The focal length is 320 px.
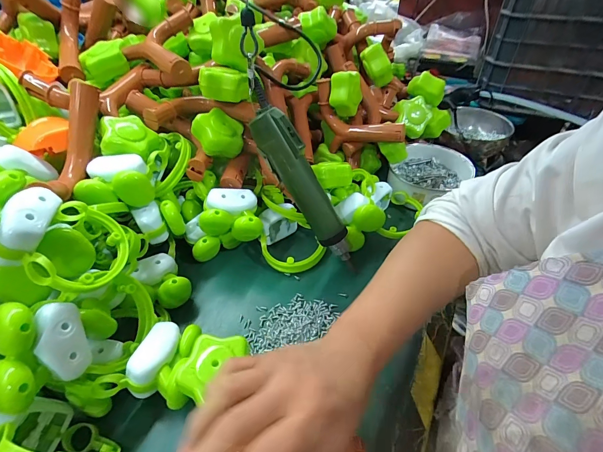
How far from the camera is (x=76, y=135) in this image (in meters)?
0.374

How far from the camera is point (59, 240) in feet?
0.998

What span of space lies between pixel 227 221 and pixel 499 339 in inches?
12.89

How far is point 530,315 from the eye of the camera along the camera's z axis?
213 mm

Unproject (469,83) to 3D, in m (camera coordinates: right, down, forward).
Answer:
(0.402, -0.343, 0.770)

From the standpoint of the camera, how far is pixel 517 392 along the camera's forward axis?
0.195 m

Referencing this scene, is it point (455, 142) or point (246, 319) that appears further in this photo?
point (455, 142)

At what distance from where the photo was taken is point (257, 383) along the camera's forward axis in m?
0.219

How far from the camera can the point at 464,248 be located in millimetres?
324

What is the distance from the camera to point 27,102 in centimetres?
39.9

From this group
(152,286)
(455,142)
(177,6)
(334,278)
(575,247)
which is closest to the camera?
(575,247)

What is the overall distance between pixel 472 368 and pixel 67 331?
32.3cm

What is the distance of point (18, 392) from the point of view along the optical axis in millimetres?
238

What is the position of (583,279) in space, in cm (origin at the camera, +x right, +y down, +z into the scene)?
(17.7, 3.3, 20.1)

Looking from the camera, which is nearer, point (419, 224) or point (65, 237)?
point (65, 237)

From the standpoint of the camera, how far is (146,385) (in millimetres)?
310

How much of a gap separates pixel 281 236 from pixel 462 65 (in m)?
0.616

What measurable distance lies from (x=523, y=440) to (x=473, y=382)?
0.156 ft

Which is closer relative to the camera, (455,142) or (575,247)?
(575,247)

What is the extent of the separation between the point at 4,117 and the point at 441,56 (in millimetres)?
867

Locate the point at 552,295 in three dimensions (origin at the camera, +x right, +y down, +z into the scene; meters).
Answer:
(0.163, 0.045, 0.209)

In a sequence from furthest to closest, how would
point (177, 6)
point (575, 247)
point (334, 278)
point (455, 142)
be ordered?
point (455, 142), point (177, 6), point (334, 278), point (575, 247)

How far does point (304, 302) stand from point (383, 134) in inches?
11.23
